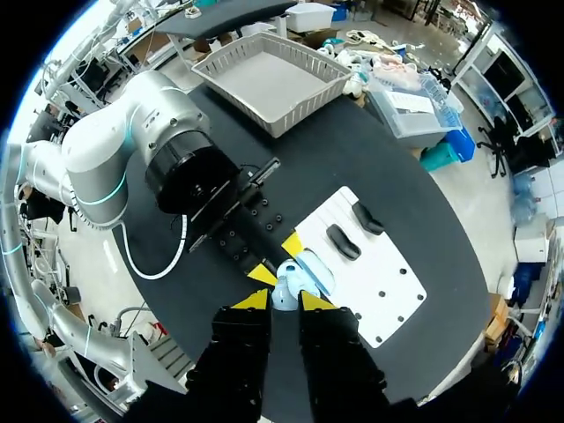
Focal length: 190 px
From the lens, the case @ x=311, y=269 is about 0.156 meters away.
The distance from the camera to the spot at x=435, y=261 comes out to 0.304 meters.
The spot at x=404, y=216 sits 0.322 meters from the camera.
